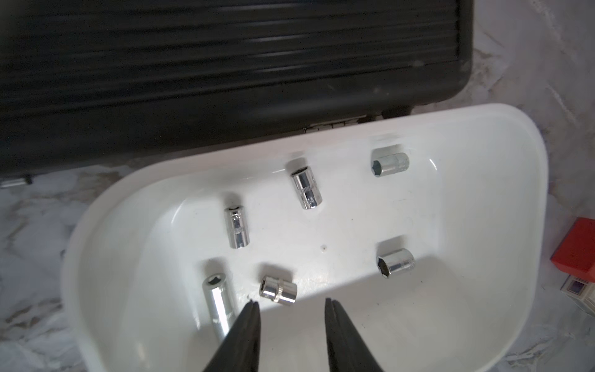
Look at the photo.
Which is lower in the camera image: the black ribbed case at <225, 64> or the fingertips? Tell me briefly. In the camera image, the fingertips appear lower than the black ribbed case at <225, 64>.
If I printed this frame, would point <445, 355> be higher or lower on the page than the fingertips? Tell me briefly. In the frame, point <445, 355> appears lower than the fingertips.
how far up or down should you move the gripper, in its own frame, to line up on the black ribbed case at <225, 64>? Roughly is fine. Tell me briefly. Looks like 93 mm up.
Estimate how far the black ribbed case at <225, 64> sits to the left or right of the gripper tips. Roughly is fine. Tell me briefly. Roughly 26 mm left for the black ribbed case at <225, 64>.
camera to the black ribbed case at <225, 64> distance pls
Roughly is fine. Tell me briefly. The black ribbed case at <225, 64> sits about 78 mm away.
